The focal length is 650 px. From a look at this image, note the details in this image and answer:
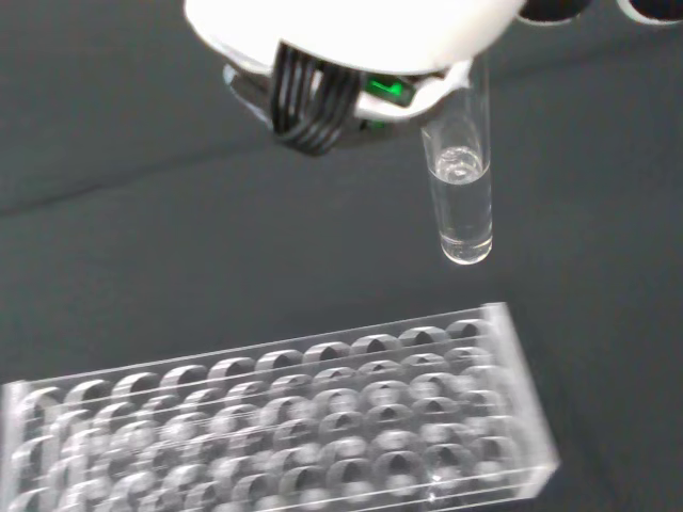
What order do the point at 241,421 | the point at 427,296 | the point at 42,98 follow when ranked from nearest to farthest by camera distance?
the point at 241,421 < the point at 427,296 < the point at 42,98

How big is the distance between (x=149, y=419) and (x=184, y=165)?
19.5 cm

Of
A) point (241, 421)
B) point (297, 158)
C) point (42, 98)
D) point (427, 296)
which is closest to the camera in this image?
point (241, 421)

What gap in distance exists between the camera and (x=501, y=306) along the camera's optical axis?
405mm

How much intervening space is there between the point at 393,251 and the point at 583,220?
12.7cm

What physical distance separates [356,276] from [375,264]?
0.050ft

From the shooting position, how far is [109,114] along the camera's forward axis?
1.690 feet

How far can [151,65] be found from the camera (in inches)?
21.27

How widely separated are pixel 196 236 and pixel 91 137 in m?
0.133

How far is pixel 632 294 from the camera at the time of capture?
40.2cm

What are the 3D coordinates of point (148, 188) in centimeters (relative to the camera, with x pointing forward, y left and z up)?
(47.4, 14.2, 5.0)

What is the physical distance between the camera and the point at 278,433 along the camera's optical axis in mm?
367

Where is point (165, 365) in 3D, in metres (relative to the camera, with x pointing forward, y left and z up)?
(0.394, 0.108, -0.065)

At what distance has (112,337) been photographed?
0.414 metres

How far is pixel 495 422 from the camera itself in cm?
36.5

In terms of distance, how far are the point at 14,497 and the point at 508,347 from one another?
269 millimetres

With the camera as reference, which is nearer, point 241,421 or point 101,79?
point 241,421

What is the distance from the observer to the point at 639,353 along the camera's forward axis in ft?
1.255

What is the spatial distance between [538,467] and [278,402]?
146 mm

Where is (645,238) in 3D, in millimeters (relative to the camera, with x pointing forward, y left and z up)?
(422, -193, 12)

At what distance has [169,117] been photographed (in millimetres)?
509

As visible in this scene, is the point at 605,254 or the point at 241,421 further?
the point at 605,254

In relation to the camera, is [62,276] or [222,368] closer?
[222,368]
